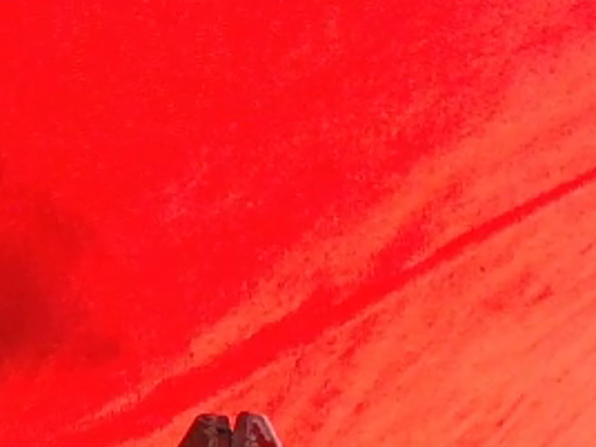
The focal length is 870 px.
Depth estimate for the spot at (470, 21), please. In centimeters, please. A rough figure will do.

17 cm

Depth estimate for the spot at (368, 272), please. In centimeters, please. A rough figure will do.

18 cm

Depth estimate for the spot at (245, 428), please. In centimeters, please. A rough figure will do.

13 cm

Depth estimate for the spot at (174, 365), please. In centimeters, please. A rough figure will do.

16 cm

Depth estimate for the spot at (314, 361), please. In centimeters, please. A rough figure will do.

19 cm

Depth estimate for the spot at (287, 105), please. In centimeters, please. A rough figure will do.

15 cm

